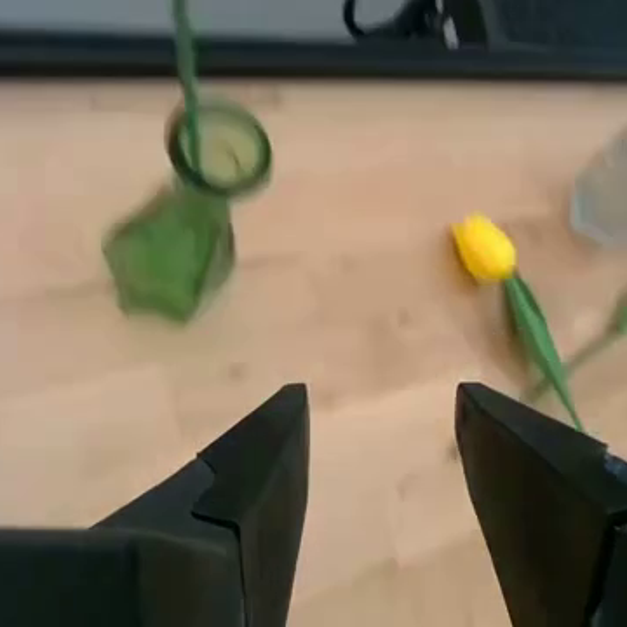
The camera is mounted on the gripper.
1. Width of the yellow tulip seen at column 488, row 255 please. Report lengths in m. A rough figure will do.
0.03 meters.
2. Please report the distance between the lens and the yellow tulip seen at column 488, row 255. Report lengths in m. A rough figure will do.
0.36 meters.
